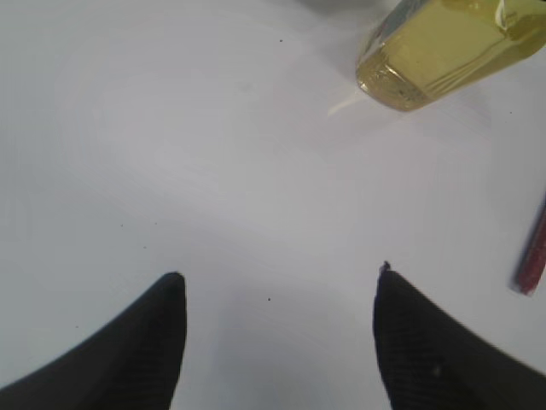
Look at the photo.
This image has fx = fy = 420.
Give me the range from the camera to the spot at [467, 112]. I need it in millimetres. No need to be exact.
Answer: About 331 mm
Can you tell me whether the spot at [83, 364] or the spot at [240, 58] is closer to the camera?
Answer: The spot at [83, 364]
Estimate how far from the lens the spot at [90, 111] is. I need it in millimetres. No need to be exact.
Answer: About 288 mm
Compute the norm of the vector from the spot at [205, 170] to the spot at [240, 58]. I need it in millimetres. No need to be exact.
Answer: About 86 mm
